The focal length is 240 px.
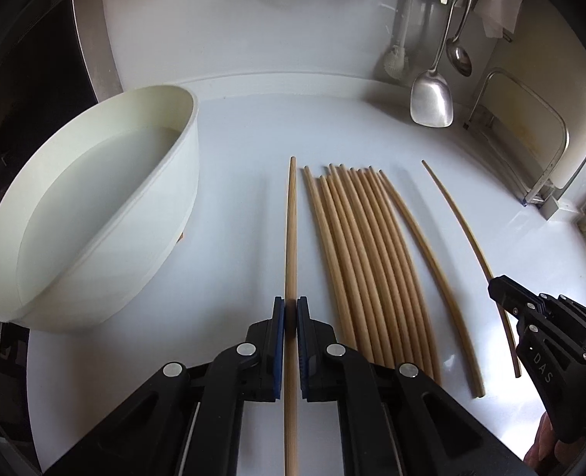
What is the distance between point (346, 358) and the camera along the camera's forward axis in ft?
0.24

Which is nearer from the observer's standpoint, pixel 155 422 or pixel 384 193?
pixel 155 422

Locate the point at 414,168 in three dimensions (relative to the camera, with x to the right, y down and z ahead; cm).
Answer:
(14.4, -8.3, 24.5)

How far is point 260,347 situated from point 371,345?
8.7cm

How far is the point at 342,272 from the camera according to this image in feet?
0.55

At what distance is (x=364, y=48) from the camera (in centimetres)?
27.6

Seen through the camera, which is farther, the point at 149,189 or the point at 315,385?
the point at 149,189

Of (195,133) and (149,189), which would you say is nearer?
(149,189)

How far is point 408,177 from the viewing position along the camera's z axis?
9.22 inches

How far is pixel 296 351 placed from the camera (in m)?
0.11

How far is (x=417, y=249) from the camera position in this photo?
0.18m

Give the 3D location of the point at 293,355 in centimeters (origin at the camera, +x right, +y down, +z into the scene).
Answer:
(0.1, 6.0, 11.2)

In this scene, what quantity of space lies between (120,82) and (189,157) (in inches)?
13.19

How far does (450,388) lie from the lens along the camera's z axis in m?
0.12

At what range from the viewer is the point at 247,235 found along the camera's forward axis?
18.1 centimetres

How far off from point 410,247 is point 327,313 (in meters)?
0.09

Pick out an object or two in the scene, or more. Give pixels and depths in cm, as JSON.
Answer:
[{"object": "white basin", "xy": [98, 234], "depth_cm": 7.6}, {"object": "tabletop", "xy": [252, 122], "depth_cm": 27.7}, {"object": "bowl", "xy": [144, 234], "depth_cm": 10.4}]

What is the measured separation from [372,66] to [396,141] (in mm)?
164
